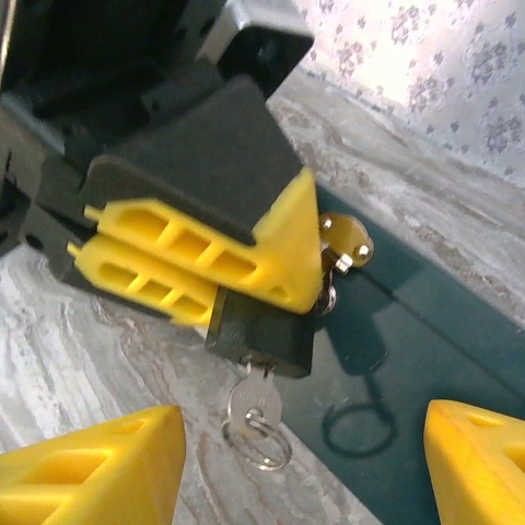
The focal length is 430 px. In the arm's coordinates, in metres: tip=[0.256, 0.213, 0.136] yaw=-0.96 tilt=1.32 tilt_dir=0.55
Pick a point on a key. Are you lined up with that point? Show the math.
Key: at (253, 383)
Where the gripper would land if lowered straight down: below the picture
Gap right in the picture ≈ -0.011 m
Gap up in the picture ≈ 0.019 m
Picture right, in the arm's axes = (cos(yaw), sin(yaw)) = (cos(-0.96), sin(-0.96)) = (0.574, -0.819)
Picture up, in the arm's axes = (-sin(yaw), cos(yaw)) = (0.819, 0.574)
Move = gap right × picture right + gap up × picture up = -0.011 × (0.574, -0.819) + 0.019 × (0.819, 0.574) = (0.009, 0.020) m
Target = tip + move = (0.256, 0.213) + (0.009, 0.020) = (0.265, 0.233) m
Distance to move = √(0.009² + 0.020²) = 0.022 m
Lined up (within 0.02 m)? 0.022 ≥ 0.02, so no
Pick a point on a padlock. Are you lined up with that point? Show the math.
Padlock: at (261, 328)
Where the gripper would land if lowered straight down: below the picture
Gap right in the picture ≈ -0.011 m
Gap up in the picture ≈ 0.030 m
Picture right, in the arm's axes = (cos(yaw), sin(yaw)) = (cos(-0.96), sin(-0.96)) = (0.574, -0.819)
Picture up, in the arm's axes = (-sin(yaw), cos(yaw)) = (0.819, 0.574)
Move = gap right × picture right + gap up × picture up = -0.011 × (0.574, -0.819) + 0.030 × (0.819, 0.574) = (0.018, 0.026) m
Target = tip + move = (0.256, 0.213) + (0.018, 0.026) = (0.274, 0.239) m
Distance to move = √(0.018² + 0.026²) = 0.032 m
Lined up (within 0.02 m)? 0.032 ≥ 0.02, so no
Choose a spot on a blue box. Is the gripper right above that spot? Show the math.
Blue box: at (442, 339)
Where the gripper would land if lowered straight down: below the picture
Gap right in the picture ≈ 0.042 m
Gap up in the picture ≈ 0.032 m
Picture right, in the arm's axes = (cos(yaw), sin(yaw)) = (cos(-0.96), sin(-0.96)) = (0.574, -0.819)
Picture up, in the arm's axes = (-sin(yaw), cos(yaw)) = (0.819, 0.574)
Move = gap right × picture right + gap up × picture up = 0.042 × (0.574, -0.819) + 0.032 × (0.819, 0.574) = (0.050, -0.016) m
Target = tip + move = (0.256, 0.213) + (0.050, -0.016) = (0.306, 0.197) m
Distance to move = √(0.050² + (-0.016)²) = 0.052 m
Lined up (within 0.02 m)? 0.052 ≥ 0.02, so no
